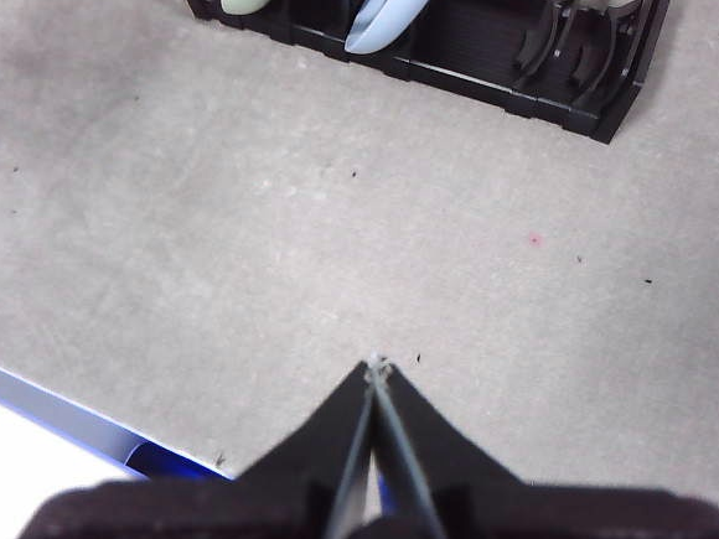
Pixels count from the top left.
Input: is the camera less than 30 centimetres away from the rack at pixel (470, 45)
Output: No
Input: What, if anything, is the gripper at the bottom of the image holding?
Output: The gripper does not appear to be holding anything.
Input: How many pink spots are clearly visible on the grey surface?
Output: One pink spot.
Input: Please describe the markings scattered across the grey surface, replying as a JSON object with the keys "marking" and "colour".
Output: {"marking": "small scattered specks", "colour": "mostly dark"}
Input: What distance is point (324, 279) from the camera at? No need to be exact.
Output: 45 centimetres
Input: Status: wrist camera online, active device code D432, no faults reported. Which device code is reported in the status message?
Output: The reported device code is D432.
